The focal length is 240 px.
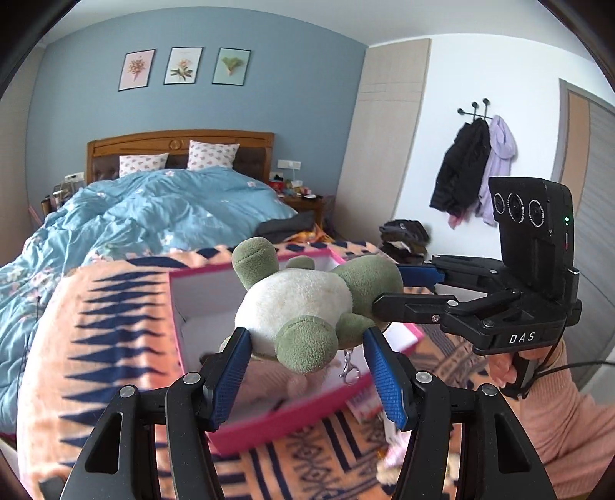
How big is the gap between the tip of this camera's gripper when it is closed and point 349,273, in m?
0.045

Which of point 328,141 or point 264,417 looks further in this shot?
point 328,141

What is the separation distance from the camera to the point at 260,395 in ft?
0.822

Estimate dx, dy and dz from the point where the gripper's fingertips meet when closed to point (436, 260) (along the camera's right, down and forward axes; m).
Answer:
(0.112, -0.044, 0.056)

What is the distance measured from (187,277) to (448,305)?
32.8 cm

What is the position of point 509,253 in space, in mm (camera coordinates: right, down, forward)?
(172, -15, 148)

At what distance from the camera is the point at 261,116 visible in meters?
1.820

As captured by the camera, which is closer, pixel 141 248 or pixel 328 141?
pixel 141 248

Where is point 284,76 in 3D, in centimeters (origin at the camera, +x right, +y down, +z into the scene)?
(-23.2, -183.0, 165.6)

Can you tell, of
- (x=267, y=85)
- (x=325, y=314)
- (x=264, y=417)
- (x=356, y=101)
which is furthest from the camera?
(x=356, y=101)

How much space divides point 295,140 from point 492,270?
2.333m

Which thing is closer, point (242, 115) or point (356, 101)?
point (242, 115)

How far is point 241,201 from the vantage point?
1.378 metres

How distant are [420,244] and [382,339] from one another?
1747mm

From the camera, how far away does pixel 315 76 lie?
1748 mm

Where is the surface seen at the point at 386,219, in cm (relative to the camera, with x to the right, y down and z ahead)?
(70.4, -47.1, 202.1)

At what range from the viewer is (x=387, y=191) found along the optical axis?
1957mm

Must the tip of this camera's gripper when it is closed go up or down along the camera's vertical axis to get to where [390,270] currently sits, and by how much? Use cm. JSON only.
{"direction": "up", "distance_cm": 3.5}

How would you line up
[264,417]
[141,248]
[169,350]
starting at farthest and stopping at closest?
[141,248]
[169,350]
[264,417]

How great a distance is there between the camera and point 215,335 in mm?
349

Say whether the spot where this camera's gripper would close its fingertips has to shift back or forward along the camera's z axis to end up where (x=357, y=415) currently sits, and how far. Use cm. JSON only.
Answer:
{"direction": "forward", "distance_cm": 11.4}

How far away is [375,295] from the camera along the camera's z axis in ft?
0.463

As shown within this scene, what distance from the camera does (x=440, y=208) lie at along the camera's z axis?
1.473 meters

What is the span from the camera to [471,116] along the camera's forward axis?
108.8cm

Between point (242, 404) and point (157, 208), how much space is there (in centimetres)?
100.8

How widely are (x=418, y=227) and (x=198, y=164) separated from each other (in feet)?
5.763

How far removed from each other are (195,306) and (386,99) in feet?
7.627
